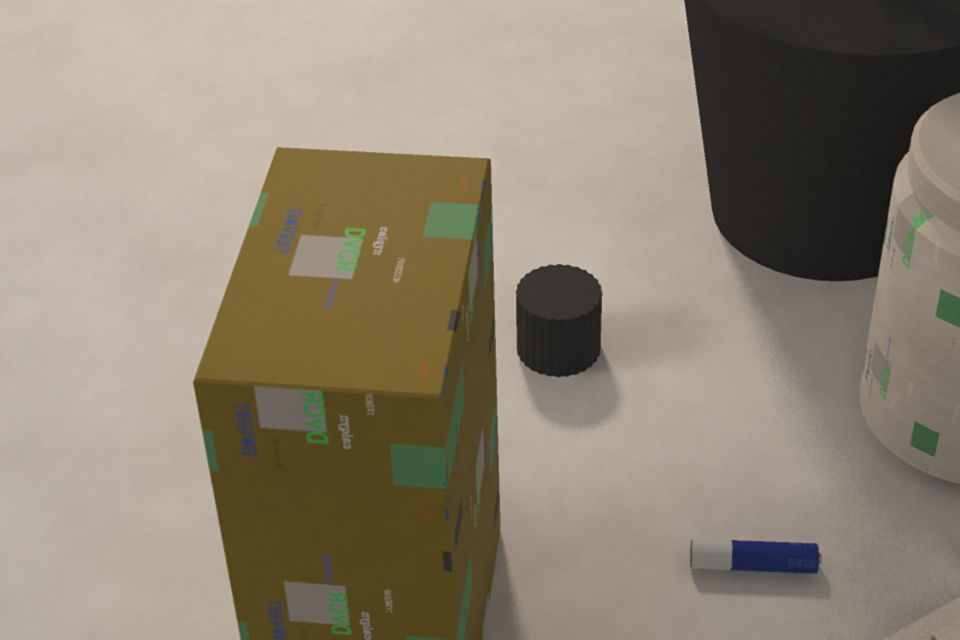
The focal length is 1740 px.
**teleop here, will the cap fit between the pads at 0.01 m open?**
no

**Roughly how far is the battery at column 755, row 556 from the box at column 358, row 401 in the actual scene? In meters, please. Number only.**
0.211

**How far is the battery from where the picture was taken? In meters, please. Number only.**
0.604

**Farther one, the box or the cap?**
cap

